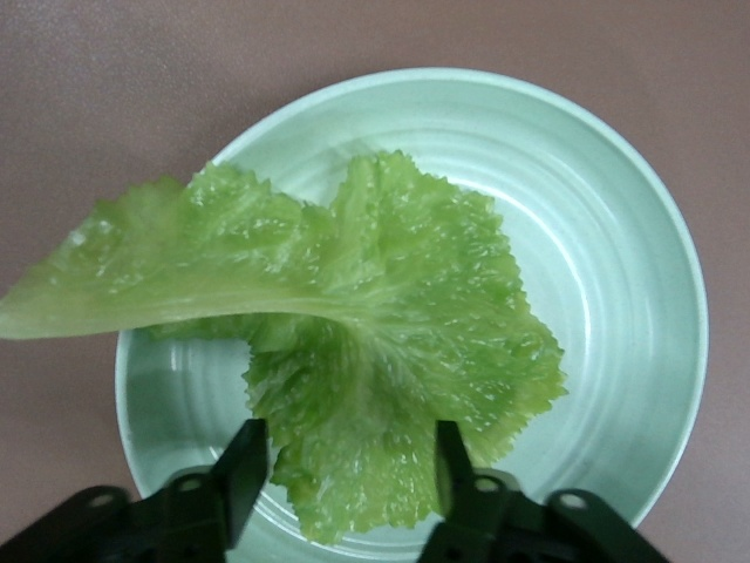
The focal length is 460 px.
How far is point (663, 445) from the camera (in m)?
0.170
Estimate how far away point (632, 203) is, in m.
0.153
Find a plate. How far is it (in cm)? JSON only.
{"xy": [602, 246], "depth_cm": 16.3}
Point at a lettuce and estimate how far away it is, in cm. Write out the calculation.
Pixel: (379, 305)
Endpoints: (129, 191), (511, 440)
Size in pixels = √((511 − 129)² + (440 − 191)²) = 456 px
Real size ≈ 14.5 cm
Depth = focal length × real size ÷ size in pixels = 460 × 14.5 ÷ 456 = 14.6 cm
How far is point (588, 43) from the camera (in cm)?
16.4
